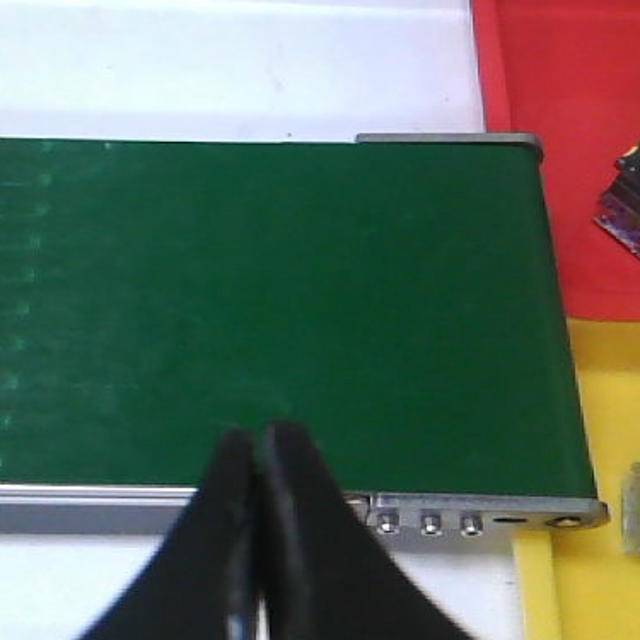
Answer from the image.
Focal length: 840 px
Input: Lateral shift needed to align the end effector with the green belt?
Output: left by 5.3 cm
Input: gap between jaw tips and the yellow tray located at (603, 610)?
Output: 27.0 cm
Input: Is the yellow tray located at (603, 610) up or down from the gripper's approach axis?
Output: down
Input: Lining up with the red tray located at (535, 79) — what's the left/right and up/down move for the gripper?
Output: right by 14.8 cm, up by 0.3 cm
